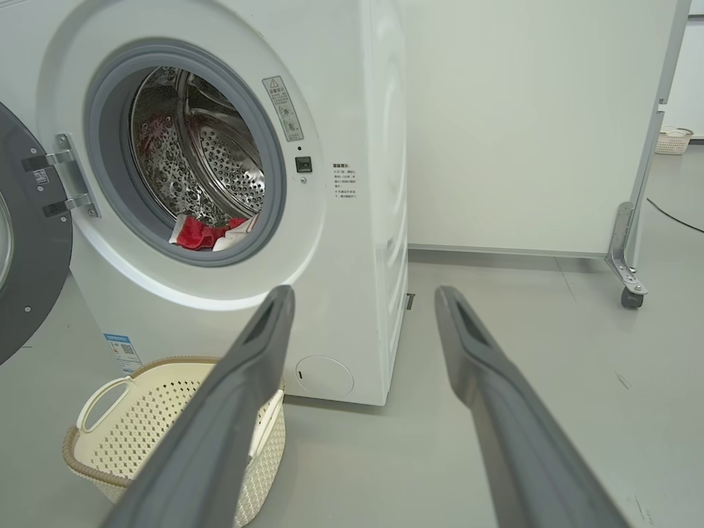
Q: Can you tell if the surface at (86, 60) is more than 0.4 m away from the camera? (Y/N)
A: Y.
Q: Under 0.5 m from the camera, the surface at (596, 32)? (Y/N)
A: N.
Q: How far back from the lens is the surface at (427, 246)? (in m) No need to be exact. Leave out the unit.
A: 1.14
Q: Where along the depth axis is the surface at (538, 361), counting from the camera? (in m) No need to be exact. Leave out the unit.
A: 0.78
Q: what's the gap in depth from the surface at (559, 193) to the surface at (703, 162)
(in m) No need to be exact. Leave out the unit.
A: 1.09
